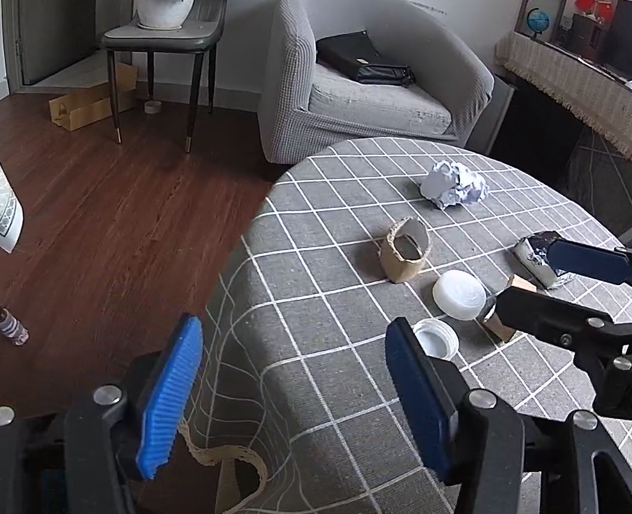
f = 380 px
**Question:** Which one's nearer, the spot at pixel <468, 322> or the spot at pixel <459, 123>?
**Answer:** The spot at pixel <468, 322>.

**Question:** What's the distance to the spot at pixel <352, 364> from the camera position?
**Answer:** 20.6 centimeters.

**Question:** Say the depth of the spot at pixel <291, 124>.
**Answer:** 105.8 centimeters.

**Question:** what depth is the spot at pixel <203, 29> at
**Answer:** 114.7 centimeters.

**Question:** How far is the spot at pixel <292, 31> from where the picture was taken?
**Answer:** 86.5 centimeters.

**Question:** Along the viewing direction, how far away is the spot at pixel <343, 479>?
**Answer:** 15.6 centimeters.

